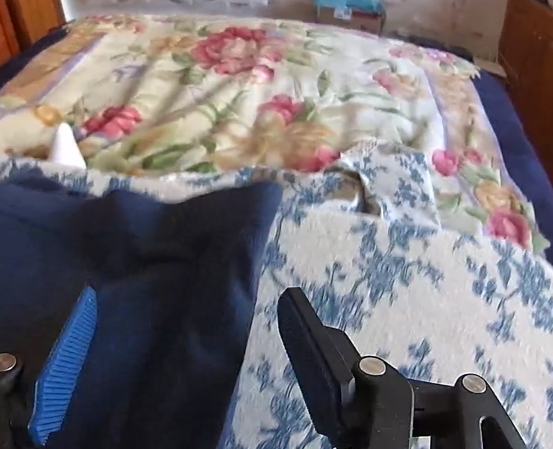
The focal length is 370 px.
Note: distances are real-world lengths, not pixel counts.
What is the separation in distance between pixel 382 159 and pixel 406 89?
359 mm

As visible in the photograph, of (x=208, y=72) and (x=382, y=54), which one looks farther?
(x=382, y=54)

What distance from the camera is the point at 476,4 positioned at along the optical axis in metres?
1.392

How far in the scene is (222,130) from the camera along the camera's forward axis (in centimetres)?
66.6

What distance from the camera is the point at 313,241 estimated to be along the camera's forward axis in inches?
7.85

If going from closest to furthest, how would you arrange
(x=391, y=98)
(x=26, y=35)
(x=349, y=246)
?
1. (x=349, y=246)
2. (x=391, y=98)
3. (x=26, y=35)

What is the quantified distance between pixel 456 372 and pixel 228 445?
0.356 feet

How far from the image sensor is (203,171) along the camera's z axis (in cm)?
58.6

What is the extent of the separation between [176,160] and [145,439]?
533mm

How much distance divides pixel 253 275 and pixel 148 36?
3.497ft

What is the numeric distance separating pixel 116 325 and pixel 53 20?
2.239m

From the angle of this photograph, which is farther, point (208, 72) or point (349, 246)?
point (208, 72)

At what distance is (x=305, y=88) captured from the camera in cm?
81.1

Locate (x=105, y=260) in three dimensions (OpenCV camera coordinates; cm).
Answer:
(-7.8, 1.8, 15.8)

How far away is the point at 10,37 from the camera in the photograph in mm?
856

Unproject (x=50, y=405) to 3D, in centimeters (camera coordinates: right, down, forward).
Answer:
(-4.7, 4.2, 6.4)

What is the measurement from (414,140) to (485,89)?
1.525ft

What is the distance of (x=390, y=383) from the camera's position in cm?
7.7

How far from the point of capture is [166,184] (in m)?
0.221

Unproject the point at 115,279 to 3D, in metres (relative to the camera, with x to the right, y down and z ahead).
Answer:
(-0.070, 0.026, 0.153)

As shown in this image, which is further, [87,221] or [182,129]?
[182,129]

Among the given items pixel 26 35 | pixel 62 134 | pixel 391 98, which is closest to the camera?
pixel 62 134

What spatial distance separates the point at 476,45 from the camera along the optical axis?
1.550 meters
